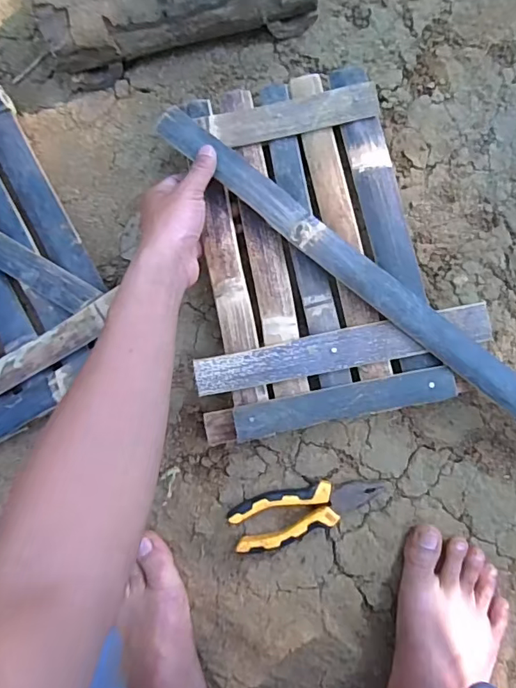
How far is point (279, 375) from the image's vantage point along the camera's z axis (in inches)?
18.59

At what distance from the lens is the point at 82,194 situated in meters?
0.56

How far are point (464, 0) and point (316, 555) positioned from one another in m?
0.61

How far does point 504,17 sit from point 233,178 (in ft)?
1.16

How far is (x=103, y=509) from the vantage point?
1.037ft

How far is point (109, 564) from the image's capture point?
311 millimetres

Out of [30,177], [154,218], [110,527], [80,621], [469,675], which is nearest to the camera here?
[80,621]

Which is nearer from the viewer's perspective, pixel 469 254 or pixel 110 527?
pixel 110 527

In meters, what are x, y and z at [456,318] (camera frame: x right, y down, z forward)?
(0.190, -0.025, 0.453)

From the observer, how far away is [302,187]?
0.48 meters

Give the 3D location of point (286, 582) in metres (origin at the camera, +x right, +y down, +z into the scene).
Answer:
(0.030, 0.237, 0.520)

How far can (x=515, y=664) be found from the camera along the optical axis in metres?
0.50

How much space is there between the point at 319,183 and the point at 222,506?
345 millimetres

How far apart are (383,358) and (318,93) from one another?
281mm

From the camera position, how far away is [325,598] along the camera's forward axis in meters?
0.52

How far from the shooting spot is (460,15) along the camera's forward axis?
0.49 m

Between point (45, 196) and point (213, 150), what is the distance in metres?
0.21

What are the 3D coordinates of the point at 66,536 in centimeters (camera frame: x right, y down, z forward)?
(-10.8, 10.8, 29.7)

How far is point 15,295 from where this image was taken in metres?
0.55

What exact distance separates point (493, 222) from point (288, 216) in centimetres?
22.1

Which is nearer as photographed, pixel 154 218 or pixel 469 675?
pixel 154 218

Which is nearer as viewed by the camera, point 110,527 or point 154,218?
point 110,527

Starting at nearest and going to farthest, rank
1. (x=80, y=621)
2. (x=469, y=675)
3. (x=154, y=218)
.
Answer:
(x=80, y=621) → (x=154, y=218) → (x=469, y=675)
